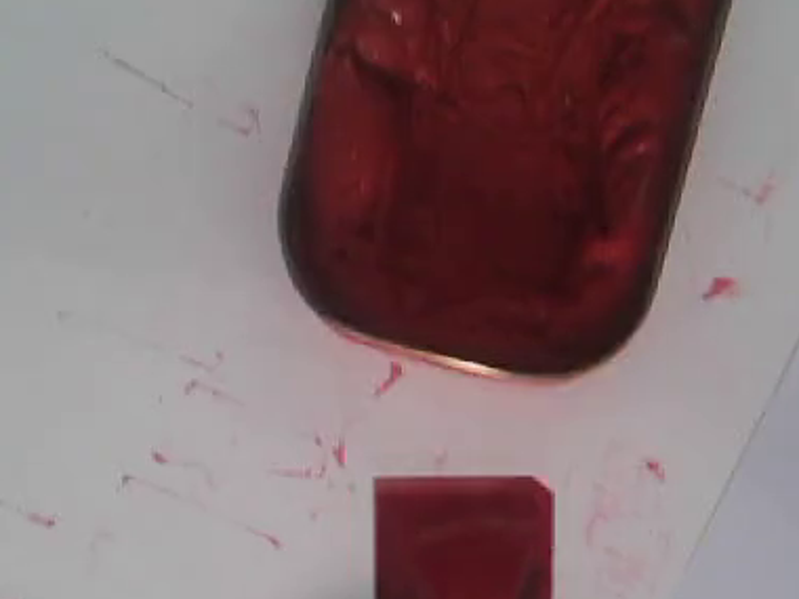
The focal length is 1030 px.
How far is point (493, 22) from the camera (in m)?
0.232
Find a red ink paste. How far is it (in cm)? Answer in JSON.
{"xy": [497, 131], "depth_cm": 23.3}
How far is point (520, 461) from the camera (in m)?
0.247
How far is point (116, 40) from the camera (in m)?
0.245
